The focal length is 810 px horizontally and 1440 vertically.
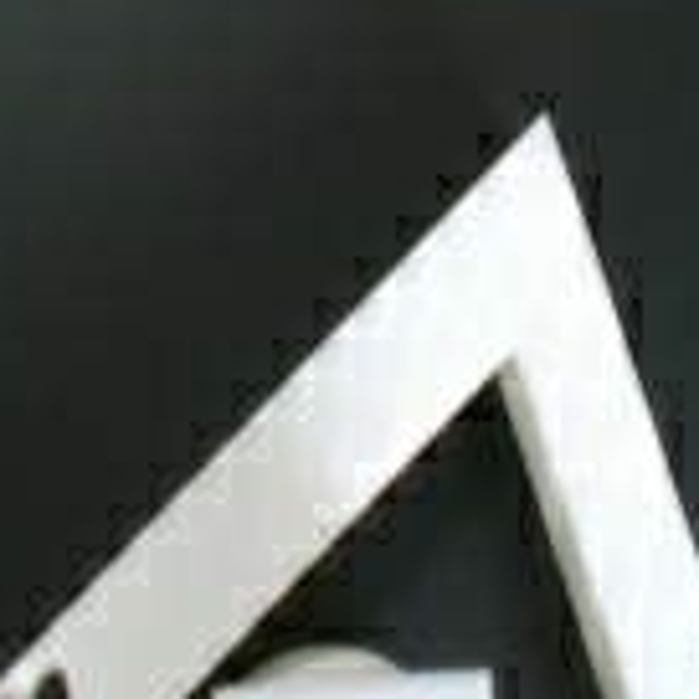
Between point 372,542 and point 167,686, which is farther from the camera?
point 372,542

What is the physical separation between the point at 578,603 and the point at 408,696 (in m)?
0.093

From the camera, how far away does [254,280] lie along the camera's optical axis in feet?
0.624

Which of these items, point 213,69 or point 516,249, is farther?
point 213,69

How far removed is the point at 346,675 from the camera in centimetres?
18.2

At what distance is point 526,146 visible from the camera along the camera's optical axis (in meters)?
0.163

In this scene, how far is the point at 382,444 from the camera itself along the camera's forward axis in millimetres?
162

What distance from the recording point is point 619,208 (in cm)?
19.2

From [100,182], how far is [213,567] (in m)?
0.063

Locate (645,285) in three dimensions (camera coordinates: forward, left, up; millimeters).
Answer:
(192, -70, 9)

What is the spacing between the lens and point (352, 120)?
190 mm

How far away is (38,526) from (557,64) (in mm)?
136

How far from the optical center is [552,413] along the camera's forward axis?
0.534 feet

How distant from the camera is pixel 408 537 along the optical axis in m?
0.191

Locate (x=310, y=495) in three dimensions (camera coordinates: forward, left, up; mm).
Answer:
(161, 8, -16)

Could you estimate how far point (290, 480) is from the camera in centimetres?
16.1

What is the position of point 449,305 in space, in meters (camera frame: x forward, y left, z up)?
(0.162, -0.020, 0.005)

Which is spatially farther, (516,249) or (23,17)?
(23,17)

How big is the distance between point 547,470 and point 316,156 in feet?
0.219

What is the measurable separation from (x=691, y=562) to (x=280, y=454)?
0.083 meters

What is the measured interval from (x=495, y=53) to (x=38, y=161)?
0.108 metres
